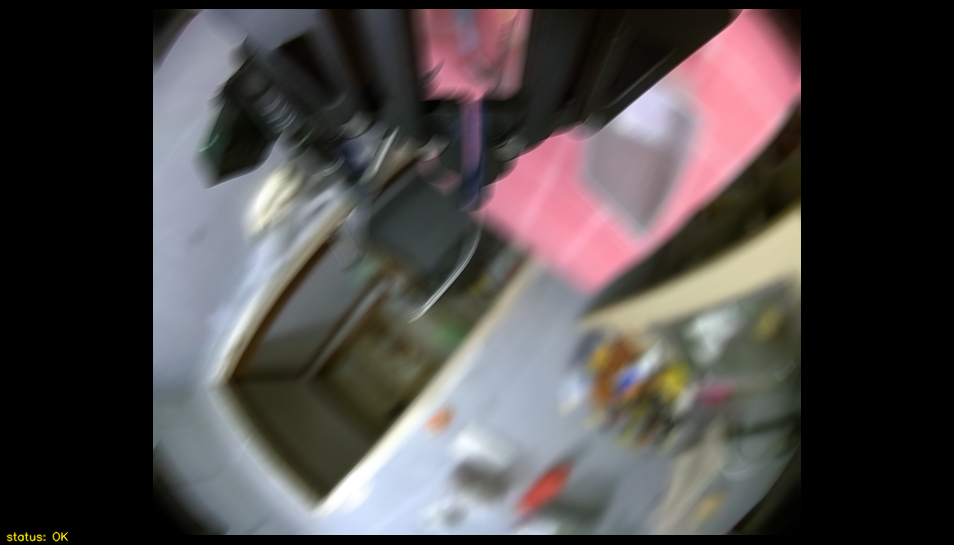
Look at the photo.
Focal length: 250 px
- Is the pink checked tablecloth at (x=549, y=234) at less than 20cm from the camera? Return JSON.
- {"value": false}
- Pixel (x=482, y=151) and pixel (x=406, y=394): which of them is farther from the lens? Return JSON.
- {"value": "pixel (x=406, y=394)"}
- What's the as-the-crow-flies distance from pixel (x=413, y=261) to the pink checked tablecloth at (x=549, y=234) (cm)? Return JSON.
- {"value_cm": 82.3}
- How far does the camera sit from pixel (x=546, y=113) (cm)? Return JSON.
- {"value_cm": 6.4}
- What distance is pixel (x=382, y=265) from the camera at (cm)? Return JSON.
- {"value_cm": 141.4}
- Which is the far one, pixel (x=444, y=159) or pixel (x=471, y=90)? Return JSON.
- {"value": "pixel (x=471, y=90)"}
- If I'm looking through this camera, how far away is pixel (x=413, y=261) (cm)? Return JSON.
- {"value_cm": 116.3}
